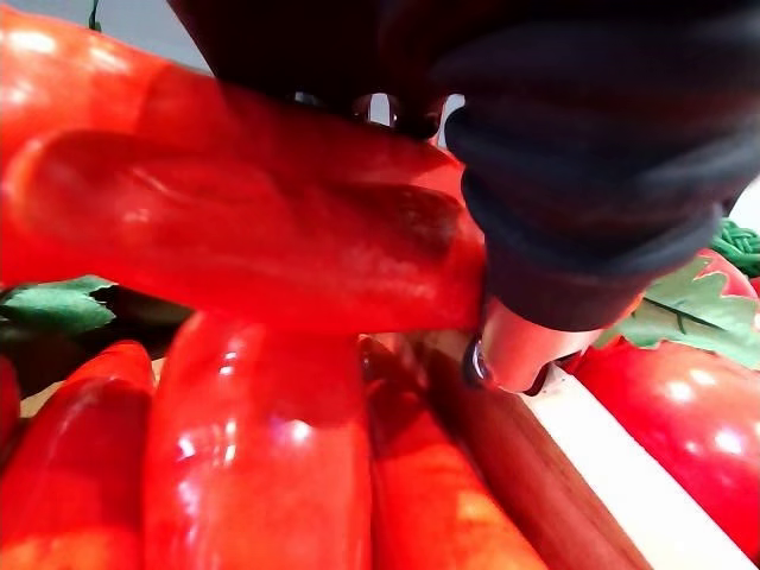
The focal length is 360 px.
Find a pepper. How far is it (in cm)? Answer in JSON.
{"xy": [257, 460], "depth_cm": 7.9}
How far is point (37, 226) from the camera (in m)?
0.071
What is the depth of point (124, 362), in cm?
11.9
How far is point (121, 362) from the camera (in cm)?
11.9
